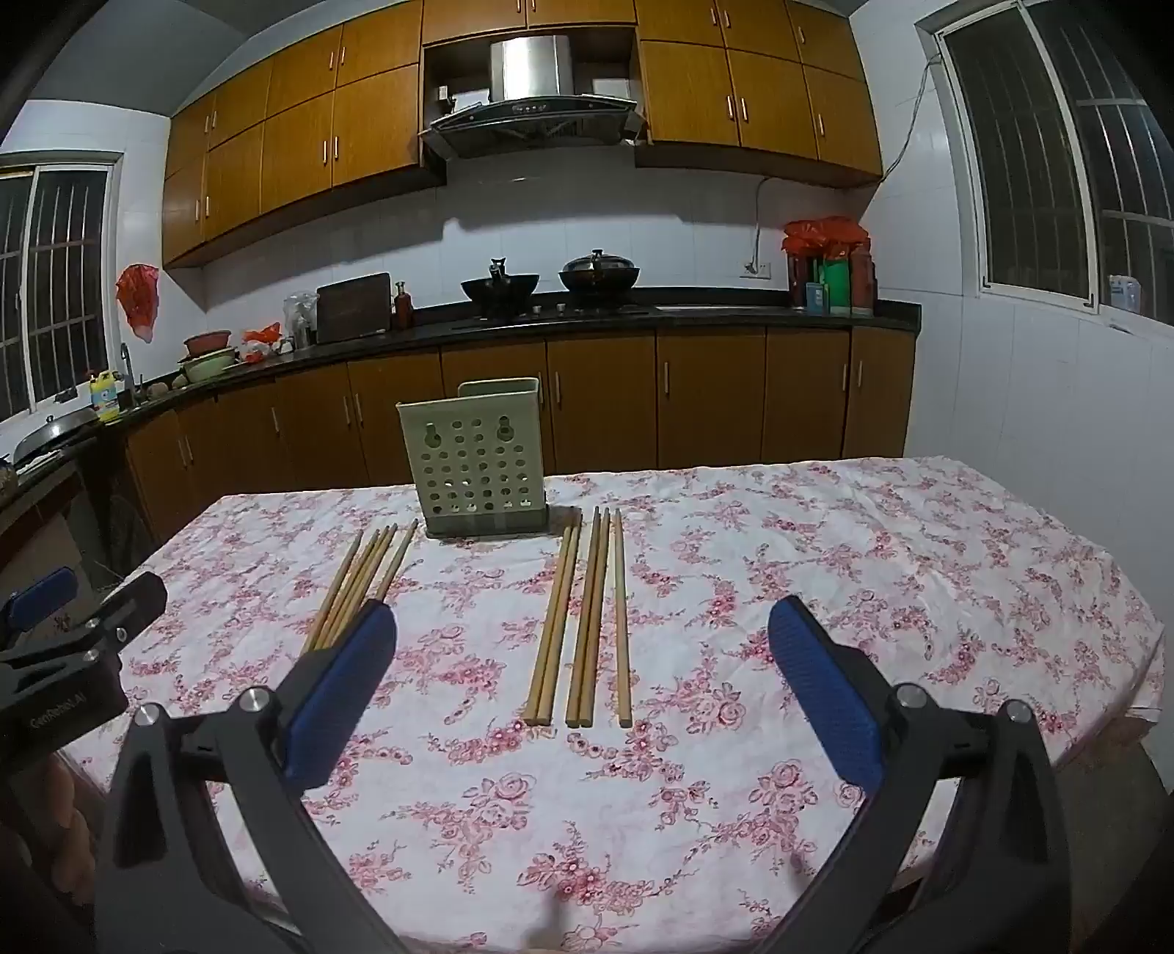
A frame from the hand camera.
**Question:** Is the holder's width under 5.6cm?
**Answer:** No.

